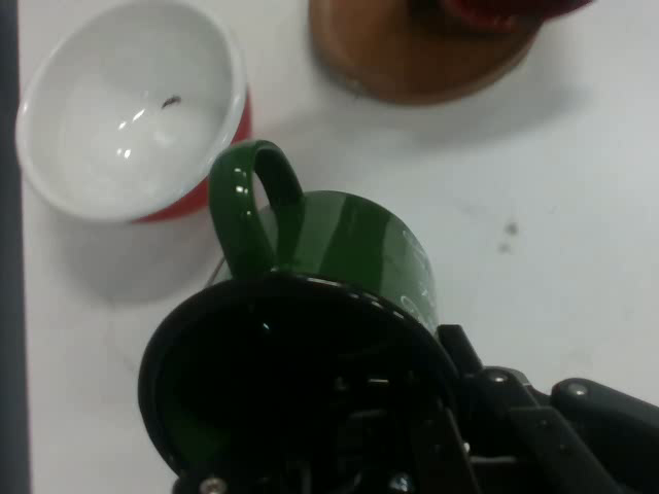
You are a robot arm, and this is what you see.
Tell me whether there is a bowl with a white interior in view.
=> Yes, a bowl with a white interior is in view.
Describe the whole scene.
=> A black gripper is at the rim of a green mug above a white surface. A red bowl-like container with a white interior sits at the upper left, with a small dark mark inside it. At the top, a red object rests on a round brown wooden piece.
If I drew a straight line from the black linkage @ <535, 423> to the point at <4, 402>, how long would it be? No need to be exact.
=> Just about 39 centimeters.
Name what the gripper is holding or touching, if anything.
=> A green mug with a dark rim
